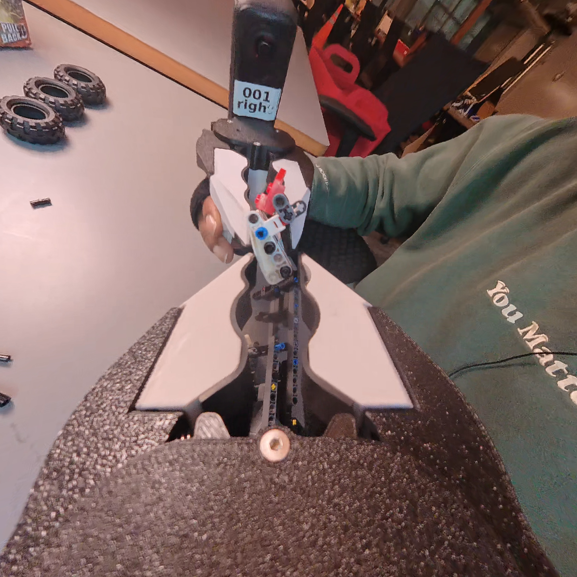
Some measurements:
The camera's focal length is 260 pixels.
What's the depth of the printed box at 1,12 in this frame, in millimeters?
Around 301 millimeters.

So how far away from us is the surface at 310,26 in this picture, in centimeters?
277.2 centimeters from the camera.

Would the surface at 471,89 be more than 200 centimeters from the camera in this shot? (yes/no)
yes

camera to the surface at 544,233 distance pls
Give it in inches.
Depth: 10.3 inches.

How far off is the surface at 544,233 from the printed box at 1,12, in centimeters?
Close to 67.7 centimeters.

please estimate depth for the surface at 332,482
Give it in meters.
It's about 0.048 meters away.

